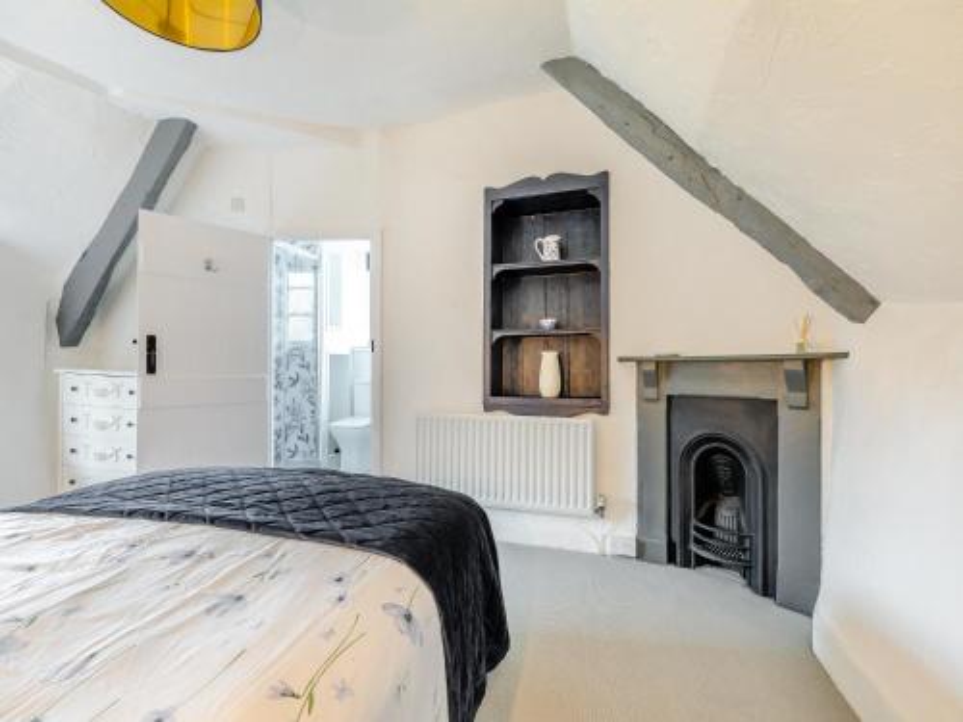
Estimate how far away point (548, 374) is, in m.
2.891
